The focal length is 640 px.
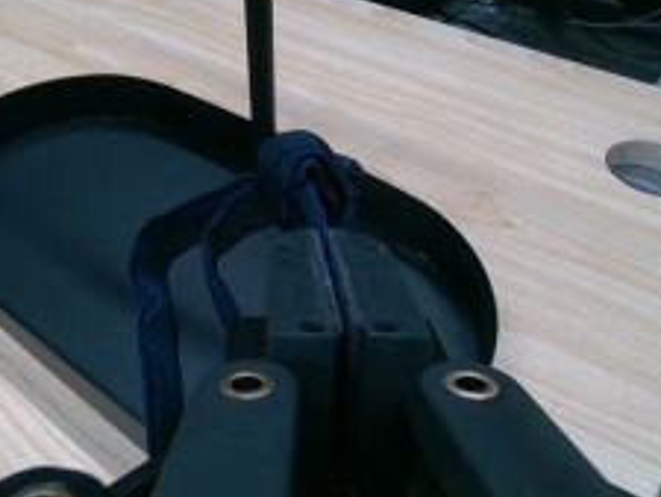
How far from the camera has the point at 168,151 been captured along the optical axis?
1.170 feet

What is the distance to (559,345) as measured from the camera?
276mm

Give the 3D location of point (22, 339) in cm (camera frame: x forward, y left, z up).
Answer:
(25.1, 12.7, -3.7)

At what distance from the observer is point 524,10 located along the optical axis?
1.844m

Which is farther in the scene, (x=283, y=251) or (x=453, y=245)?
(x=453, y=245)

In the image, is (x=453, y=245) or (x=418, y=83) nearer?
(x=453, y=245)

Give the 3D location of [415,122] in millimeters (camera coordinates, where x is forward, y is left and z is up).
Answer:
(388, -49, 75)

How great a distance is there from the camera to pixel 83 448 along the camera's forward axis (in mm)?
232

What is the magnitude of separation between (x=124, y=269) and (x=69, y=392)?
0.067 metres

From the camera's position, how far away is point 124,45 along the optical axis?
1.469 ft

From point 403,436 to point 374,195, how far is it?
0.224 m

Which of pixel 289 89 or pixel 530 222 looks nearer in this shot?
pixel 530 222

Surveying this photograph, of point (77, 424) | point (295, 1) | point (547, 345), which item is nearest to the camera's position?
point (77, 424)

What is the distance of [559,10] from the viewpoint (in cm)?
151.1

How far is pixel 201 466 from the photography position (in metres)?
0.059

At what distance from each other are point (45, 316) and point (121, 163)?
0.109m

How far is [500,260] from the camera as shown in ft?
1.016

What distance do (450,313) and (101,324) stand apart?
0.497 feet

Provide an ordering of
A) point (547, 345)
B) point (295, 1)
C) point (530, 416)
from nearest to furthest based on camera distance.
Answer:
point (530, 416), point (547, 345), point (295, 1)

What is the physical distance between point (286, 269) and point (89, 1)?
0.483 metres

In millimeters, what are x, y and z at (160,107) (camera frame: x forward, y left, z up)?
(362, 99, 81)

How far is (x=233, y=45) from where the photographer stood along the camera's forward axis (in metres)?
0.450

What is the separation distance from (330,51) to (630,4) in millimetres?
1736
